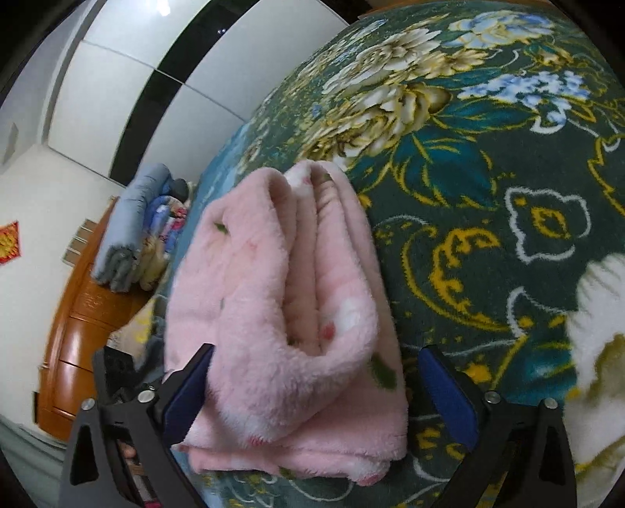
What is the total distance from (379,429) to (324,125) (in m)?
0.368

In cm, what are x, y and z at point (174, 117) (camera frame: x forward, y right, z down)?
(123.9, -104.4, -116.5)

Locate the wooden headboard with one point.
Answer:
(74, 351)

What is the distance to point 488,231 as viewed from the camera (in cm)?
10.3

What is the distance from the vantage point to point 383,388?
99 millimetres

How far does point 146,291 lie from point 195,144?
3.721ft

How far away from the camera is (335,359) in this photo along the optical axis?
0.091m

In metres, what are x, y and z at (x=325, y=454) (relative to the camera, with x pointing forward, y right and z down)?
(0.087, 0.004, 0.081)

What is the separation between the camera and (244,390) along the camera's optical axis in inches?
3.22

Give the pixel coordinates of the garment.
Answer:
[281,297]

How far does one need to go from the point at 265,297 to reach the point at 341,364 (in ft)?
0.134

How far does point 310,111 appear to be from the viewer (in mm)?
392

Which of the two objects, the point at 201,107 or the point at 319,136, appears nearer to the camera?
the point at 319,136

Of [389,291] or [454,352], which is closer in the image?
[454,352]

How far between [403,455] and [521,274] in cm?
10.1

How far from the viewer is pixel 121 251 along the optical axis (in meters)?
0.866

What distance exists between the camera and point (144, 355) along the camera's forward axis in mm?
483

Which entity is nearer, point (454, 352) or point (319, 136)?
point (454, 352)

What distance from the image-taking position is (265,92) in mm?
1280
